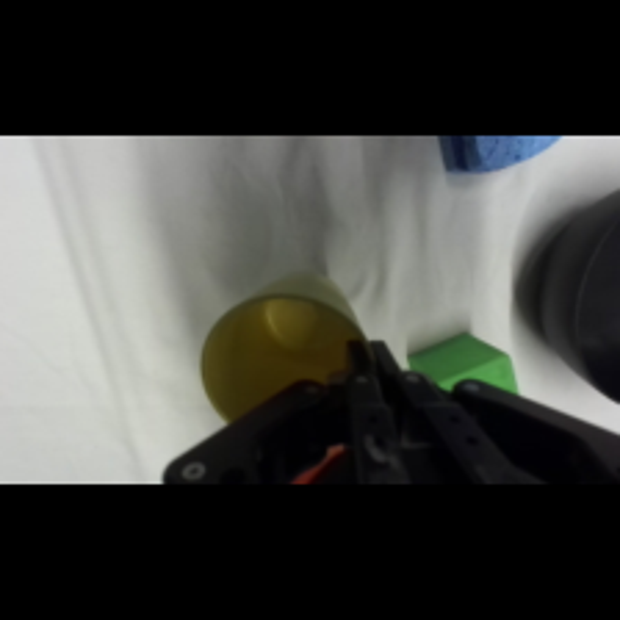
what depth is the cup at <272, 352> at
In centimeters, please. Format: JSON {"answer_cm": 20.4}
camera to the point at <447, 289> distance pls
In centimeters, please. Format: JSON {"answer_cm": 27.0}
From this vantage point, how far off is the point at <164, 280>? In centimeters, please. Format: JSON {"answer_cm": 24.0}
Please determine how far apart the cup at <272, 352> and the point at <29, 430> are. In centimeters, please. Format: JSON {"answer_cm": 20.7}
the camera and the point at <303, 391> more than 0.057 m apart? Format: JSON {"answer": true}
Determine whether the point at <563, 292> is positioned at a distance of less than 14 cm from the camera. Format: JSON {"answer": false}
